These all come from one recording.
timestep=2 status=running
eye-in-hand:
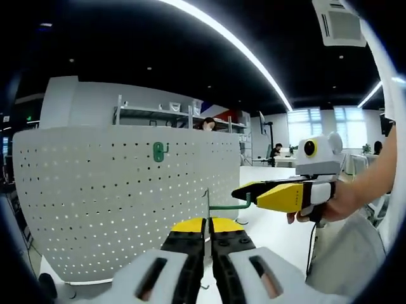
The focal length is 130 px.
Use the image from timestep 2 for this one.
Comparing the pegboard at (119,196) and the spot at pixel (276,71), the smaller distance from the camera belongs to the pegboard at (119,196).
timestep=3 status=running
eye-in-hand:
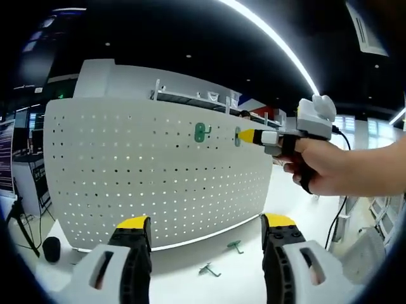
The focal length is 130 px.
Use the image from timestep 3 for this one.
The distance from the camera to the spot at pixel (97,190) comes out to 0.20 m.
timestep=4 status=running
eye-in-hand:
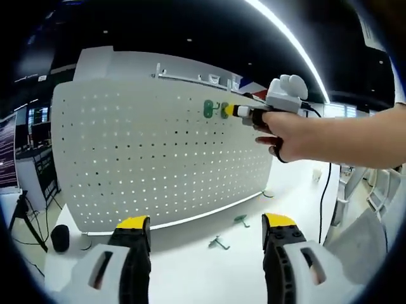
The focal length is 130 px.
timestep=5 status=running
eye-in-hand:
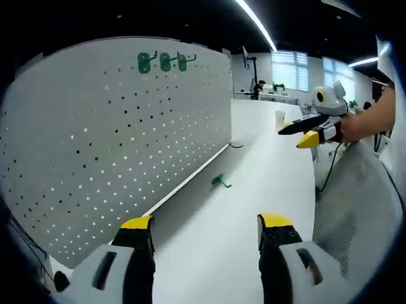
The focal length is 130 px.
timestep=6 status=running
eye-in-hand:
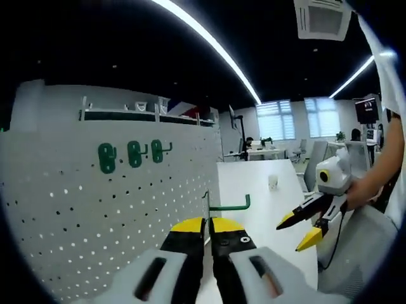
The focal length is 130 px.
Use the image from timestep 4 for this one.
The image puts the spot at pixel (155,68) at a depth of 2.23 m.
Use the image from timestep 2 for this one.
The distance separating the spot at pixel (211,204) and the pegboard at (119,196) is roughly 0.28 m.
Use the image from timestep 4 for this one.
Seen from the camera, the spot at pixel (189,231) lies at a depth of 0.32 m.
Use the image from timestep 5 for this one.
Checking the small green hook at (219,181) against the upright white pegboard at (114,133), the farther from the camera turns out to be the small green hook.
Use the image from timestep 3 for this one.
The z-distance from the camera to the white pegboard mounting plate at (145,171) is 0.25 m.
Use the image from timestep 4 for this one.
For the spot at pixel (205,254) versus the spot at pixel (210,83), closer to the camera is the spot at pixel (205,254).
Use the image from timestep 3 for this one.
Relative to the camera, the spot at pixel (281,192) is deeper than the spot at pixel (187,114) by 0.50 m.
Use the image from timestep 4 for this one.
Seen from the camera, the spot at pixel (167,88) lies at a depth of 0.25 m.
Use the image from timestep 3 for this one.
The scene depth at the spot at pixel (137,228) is 0.08 m.
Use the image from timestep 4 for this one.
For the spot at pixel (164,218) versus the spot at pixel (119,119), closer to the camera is the spot at pixel (119,119).
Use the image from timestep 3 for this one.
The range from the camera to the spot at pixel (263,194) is 0.49 m.
